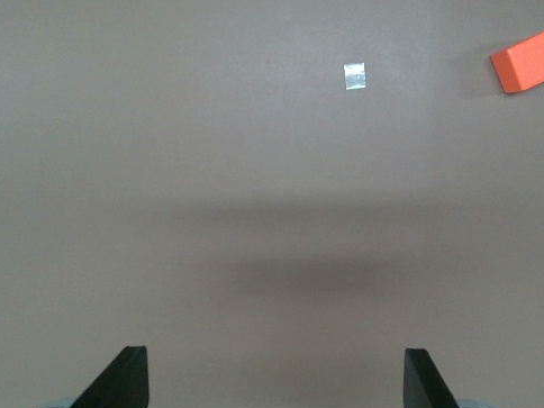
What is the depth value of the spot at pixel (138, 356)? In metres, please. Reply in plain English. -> The distance from the camera to the spot at pixel (138, 356) is 0.148m.
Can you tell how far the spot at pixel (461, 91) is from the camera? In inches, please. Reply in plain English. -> From the viewpoint of this photo, the spot at pixel (461, 91) is 19.9in away.
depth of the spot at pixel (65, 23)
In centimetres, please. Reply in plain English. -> From the lens, the spot at pixel (65, 23) is about 54.7cm away.
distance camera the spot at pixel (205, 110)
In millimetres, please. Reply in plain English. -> Along the camera's viewing axis, the spot at pixel (205, 110) is 547mm out.
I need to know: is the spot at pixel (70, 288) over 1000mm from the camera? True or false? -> False
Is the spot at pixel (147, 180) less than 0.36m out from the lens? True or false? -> False
